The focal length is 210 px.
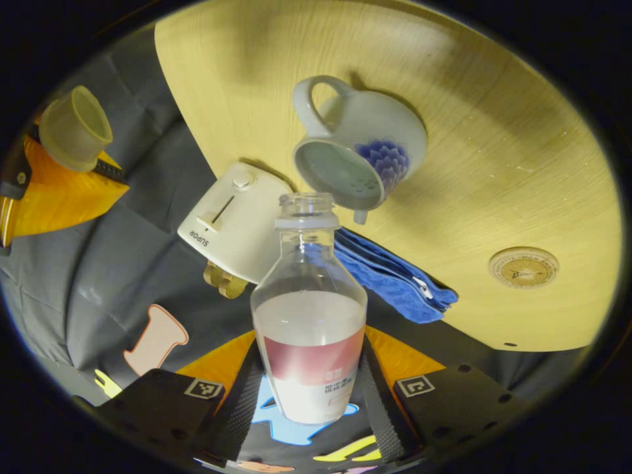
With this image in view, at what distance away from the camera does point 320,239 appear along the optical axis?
0.318 feet

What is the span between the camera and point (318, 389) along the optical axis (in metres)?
0.08

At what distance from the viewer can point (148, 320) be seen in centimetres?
31.6

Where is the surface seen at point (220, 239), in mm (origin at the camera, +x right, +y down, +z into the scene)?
(-120, 3, 241)

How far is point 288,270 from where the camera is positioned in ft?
0.31

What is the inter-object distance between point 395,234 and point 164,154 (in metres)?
0.49

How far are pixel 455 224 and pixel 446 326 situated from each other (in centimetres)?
42.0

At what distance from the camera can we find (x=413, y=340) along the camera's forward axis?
16.14 inches

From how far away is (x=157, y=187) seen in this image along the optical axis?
0.33m

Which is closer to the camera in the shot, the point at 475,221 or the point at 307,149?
the point at 307,149

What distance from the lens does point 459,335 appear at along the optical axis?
0.44m

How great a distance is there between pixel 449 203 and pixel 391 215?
0.09 metres

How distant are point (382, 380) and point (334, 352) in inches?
1.13

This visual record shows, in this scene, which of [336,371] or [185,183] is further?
[185,183]

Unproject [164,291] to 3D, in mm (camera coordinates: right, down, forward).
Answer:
(-319, 130, 341)

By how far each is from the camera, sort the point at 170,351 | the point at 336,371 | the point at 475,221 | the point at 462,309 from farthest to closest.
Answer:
the point at 462,309, the point at 170,351, the point at 475,221, the point at 336,371

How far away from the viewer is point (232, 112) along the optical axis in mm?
202

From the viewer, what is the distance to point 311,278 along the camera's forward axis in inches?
3.59

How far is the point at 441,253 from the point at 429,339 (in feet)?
1.04

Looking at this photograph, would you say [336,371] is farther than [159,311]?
No

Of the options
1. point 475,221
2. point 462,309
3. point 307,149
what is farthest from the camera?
point 462,309

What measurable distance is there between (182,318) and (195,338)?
0.181ft

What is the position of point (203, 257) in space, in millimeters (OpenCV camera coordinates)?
(-230, 47, 382)
